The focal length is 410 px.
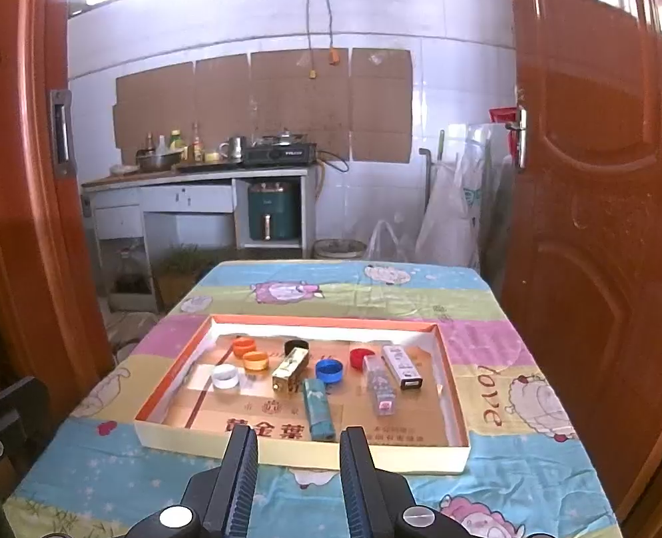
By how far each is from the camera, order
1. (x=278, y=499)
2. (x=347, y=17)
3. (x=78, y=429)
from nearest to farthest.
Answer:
(x=278, y=499)
(x=78, y=429)
(x=347, y=17)

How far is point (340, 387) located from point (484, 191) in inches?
59.70

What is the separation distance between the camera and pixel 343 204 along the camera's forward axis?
7.523ft

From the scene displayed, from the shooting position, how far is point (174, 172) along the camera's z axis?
1841 mm

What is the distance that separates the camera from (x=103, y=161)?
2.343m

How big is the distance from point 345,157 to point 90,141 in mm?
1670

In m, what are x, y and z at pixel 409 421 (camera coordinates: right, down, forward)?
(0.079, 0.145, 0.375)

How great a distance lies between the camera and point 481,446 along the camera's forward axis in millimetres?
341

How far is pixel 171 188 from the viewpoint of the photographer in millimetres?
1847

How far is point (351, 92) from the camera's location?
213.7 cm

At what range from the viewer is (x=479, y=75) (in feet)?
6.716

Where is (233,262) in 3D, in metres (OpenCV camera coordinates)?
(-0.205, -0.016, 0.854)

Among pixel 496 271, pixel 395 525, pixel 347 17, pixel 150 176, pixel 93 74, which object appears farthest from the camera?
pixel 93 74

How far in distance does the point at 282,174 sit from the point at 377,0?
1.225 meters

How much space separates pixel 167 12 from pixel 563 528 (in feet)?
9.155

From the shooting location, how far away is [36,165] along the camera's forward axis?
32.3cm

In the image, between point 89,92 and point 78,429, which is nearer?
point 78,429

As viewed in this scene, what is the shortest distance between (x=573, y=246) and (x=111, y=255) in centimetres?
215.4

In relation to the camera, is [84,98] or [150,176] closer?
[150,176]

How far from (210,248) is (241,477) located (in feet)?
7.363

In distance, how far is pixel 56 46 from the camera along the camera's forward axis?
0.325 metres

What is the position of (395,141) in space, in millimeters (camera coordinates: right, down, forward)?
(359, -715, 2201)

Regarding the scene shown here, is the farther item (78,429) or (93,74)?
(93,74)
